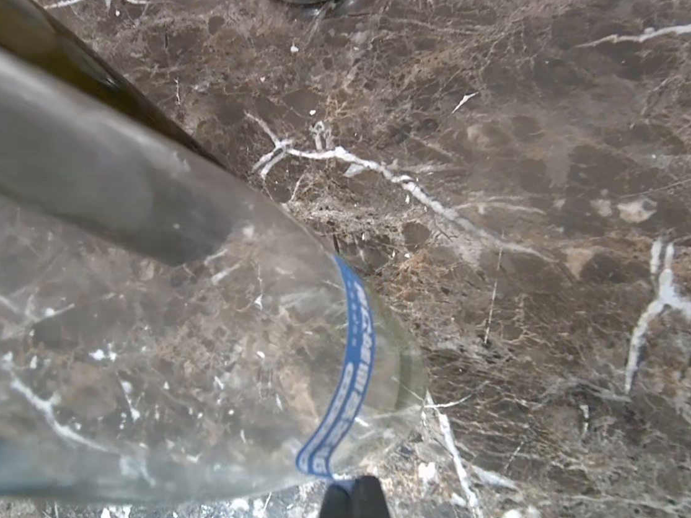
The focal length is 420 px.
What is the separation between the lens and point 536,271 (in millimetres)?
214

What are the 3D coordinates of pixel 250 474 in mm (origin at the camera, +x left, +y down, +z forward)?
(54, 115, 236)

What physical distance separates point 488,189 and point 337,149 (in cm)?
10.0

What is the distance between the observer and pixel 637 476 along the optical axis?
178 mm

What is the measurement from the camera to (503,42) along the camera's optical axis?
255 mm

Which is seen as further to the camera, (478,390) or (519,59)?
(519,59)

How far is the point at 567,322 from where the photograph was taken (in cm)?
20.3

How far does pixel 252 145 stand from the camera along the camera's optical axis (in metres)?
0.30

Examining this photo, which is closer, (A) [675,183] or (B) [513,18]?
(A) [675,183]

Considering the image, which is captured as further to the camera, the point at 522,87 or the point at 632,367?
the point at 522,87

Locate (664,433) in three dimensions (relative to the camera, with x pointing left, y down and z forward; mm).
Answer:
(-140, 71, 179)

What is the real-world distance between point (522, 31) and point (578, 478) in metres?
0.23

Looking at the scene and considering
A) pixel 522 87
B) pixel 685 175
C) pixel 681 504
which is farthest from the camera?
pixel 522 87

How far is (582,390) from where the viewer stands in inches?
7.61

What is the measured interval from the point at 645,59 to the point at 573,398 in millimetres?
174

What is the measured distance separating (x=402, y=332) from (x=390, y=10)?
208 mm

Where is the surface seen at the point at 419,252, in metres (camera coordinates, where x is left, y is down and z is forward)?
(-0.042, -0.003, 0.237)

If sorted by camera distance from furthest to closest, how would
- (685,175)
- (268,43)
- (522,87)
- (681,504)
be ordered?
(268,43) → (522,87) → (685,175) → (681,504)

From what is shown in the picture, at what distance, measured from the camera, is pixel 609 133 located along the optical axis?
220 millimetres

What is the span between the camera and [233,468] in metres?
0.24

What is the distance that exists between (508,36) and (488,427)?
0.698 feet

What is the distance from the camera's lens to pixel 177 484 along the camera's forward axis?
0.25 metres

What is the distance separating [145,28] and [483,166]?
0.32 metres
